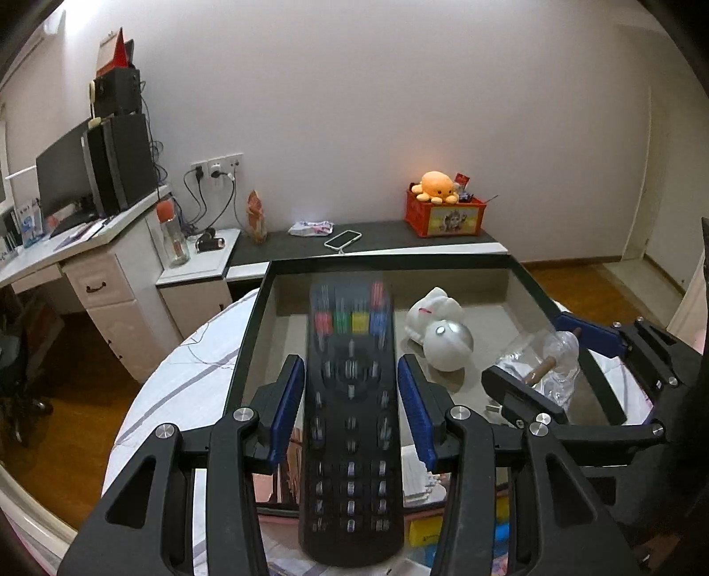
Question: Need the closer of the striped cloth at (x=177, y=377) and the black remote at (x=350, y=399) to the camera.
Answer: the black remote

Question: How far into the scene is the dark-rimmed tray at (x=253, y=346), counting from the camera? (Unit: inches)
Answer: 7.9 in

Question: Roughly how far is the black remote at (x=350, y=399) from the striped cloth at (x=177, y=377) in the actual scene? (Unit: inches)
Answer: 8.0 in

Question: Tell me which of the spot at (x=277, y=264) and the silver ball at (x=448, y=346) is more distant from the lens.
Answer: the spot at (x=277, y=264)

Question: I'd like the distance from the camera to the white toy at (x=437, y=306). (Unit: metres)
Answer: 0.219 m

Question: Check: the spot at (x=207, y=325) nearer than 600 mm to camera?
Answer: yes

